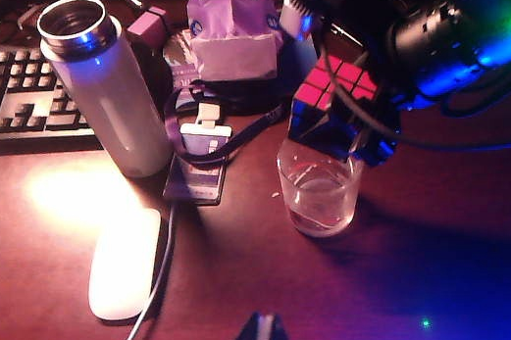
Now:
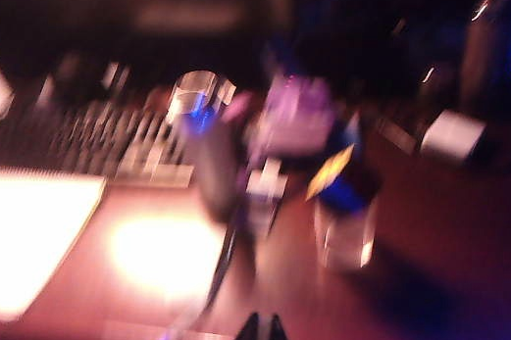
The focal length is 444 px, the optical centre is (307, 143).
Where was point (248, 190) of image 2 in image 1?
[181, 147]
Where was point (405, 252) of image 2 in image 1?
[392, 205]
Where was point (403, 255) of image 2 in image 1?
[390, 209]
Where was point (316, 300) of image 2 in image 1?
[292, 286]
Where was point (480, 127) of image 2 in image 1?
hidden
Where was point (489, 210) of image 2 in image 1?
[482, 136]
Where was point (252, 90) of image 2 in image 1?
[165, 0]
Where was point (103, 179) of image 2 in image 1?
out of view
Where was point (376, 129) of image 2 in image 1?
[333, 43]
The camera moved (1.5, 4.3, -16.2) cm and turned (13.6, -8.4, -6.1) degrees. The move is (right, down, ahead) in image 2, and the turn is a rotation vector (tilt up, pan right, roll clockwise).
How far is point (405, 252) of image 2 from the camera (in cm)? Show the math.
Same point in image 1: (392, 205)
Lens distortion: small
Corrected for the turn = (392, 205) rotated by (-13.6, 8.4, 6.1) degrees = (457, 337)
Parallax in y = 337 − 252 = 85 px
Pixels from centre = 337 − 143 = 194 px
Depth = (focal length × move down − pixels from centre × move ahead) / parallax = (444 × 4.3 − 194 × (-16.2)) / 85 = (1909.2 − (-3142.8)) / 85 = 5052 / 85 = 59.4 cm
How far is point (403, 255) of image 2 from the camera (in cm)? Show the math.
Same point in image 1: (390, 209)
Lens distortion: small
Corrected for the turn = (390, 209) rotated by (-13.6, 8.4, 6.1) degrees = (454, 341)
Parallax in y = 341 − 255 = 86 px
Pixels from centre = 341 − 143 = 198 px
Depth = (focal length × move down − pixels from centre × move ahead) / parallax = (444 × 4.3 − 198 × (-16.2)) / 86 = (1909.2 − (-3207.6)) / 86 = 5116.8 / 86 = 59.5 cm
